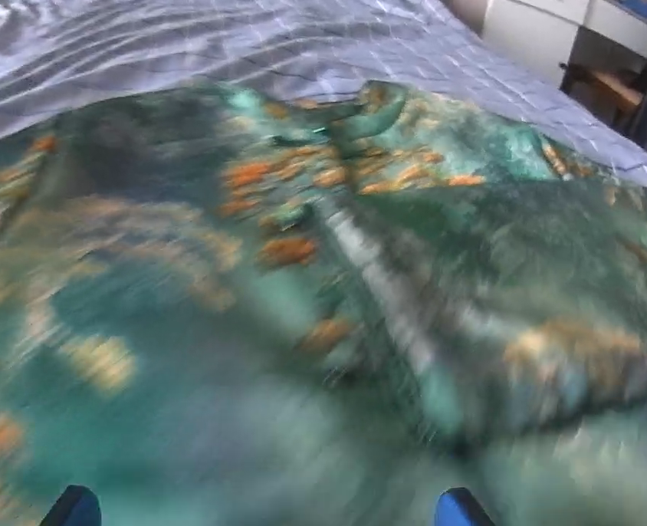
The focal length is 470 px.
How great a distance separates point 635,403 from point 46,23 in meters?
1.094

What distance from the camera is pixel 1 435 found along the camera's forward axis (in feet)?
0.435

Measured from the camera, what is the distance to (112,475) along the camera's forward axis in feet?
0.425

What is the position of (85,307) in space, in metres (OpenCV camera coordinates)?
(-0.102, 0.016, 0.186)

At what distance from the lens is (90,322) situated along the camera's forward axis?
180 mm

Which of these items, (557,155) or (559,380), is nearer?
(559,380)

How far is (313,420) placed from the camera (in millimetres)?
155

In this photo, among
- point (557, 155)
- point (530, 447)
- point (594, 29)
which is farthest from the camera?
point (594, 29)

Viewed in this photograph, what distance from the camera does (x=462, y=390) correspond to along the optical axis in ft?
0.546

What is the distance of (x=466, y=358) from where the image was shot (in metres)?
0.177

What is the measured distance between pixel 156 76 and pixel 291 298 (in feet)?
1.209

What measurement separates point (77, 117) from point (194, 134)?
85mm

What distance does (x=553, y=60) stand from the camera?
1.523m

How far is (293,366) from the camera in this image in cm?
17.6

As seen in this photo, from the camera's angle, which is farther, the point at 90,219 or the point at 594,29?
the point at 594,29

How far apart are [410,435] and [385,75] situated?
486 millimetres

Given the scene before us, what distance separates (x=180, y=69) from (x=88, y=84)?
10.5 centimetres

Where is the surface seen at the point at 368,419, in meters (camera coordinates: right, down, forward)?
(0.017, 0.054, 0.160)

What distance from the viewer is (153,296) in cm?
19.8

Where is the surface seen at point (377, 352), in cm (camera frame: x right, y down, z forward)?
(2.3, 3.6, 19.2)

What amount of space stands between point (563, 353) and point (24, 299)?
0.240 metres

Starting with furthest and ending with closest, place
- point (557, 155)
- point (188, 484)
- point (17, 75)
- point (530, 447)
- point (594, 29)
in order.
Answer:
point (594, 29), point (17, 75), point (557, 155), point (530, 447), point (188, 484)

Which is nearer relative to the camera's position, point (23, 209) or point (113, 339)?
point (113, 339)
